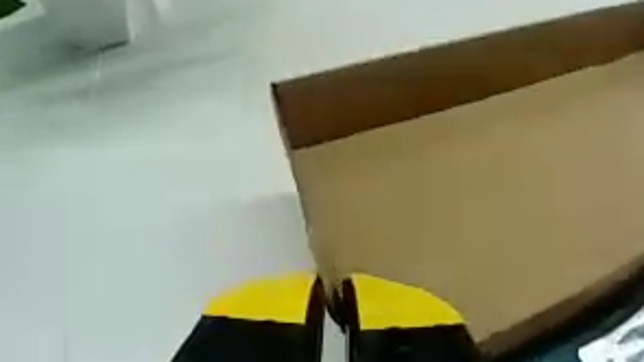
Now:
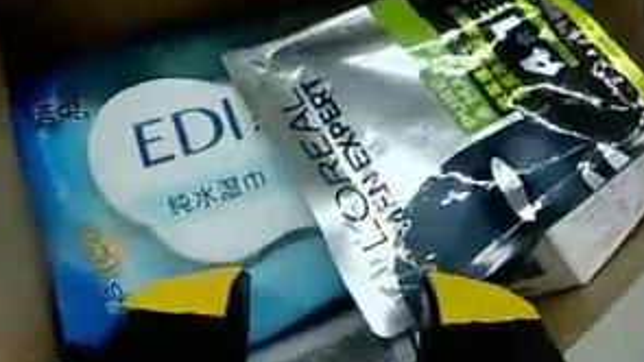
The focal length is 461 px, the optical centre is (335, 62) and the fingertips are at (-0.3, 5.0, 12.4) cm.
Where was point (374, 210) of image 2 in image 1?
out of view
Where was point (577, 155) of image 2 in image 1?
out of view
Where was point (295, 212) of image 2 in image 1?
out of view
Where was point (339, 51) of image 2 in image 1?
out of view
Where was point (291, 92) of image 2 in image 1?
out of view
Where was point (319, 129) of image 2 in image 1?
out of view
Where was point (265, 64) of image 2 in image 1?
[615, 354]
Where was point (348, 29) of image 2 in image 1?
out of view
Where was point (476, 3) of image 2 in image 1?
out of view
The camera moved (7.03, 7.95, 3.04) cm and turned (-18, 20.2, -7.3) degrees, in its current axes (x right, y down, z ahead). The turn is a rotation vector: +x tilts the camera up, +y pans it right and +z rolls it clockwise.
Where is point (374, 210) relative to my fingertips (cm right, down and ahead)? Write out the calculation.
Same point in image 1: out of view, so can't triangulate
Depth by eye ≈ 13.8 cm
Right of the camera ≈ 1.2 cm
Down from the camera ≈ 4.6 cm
From the fingertips = (right, down, depth) - fingertips = (1.2, 4.6, 13.8) - (-0.3, 5.0, 12.4) = (1.5, -0.4, 1.4) cm
Would the fingertips close on that exact spot? maybe
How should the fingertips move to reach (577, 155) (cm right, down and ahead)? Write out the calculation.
Same point in image 1: out of view, so can't triangulate
Depth by eye ≈ 15.4 cm
Right of the camera ≈ 9.1 cm
Down from the camera ≈ 3.5 cm
From the fingertips = (right, down, depth) - fingertips = (9.1, 3.5, 15.4) - (-0.3, 5.0, 12.4) = (9.4, -1.5, 3.0) cm
Would the fingertips close on that exact spot? no
